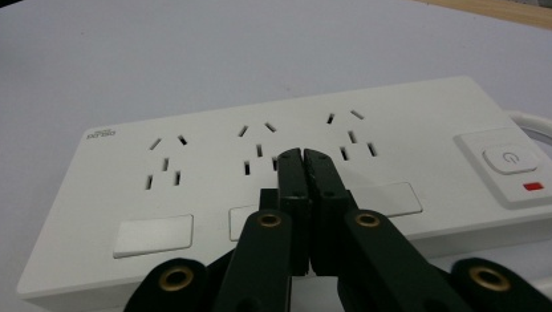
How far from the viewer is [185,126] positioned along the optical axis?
0.483 feet

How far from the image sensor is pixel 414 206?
0.109m

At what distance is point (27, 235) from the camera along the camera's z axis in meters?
0.141

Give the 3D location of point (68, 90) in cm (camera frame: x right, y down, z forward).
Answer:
(-16.0, -5.0, 22.0)

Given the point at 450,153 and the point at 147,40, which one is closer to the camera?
the point at 450,153

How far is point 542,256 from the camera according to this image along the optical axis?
11.7 centimetres

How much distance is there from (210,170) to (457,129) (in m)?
0.114

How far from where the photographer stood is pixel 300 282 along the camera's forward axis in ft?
0.371

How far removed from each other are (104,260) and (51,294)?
0.019 metres

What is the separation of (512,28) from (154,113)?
11.09 inches

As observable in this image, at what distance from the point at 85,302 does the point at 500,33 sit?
1.024 ft

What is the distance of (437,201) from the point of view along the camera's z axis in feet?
0.360

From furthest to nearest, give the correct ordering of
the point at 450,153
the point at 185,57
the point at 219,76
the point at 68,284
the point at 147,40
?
the point at 147,40
the point at 185,57
the point at 219,76
the point at 450,153
the point at 68,284

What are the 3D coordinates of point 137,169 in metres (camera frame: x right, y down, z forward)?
(-0.063, 0.006, 0.132)

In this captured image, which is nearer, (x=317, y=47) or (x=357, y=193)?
(x=357, y=193)

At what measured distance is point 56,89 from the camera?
0.731ft

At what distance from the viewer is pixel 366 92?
15.4 centimetres

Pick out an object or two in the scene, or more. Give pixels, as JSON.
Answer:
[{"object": "power strip", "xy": [271, 161]}]
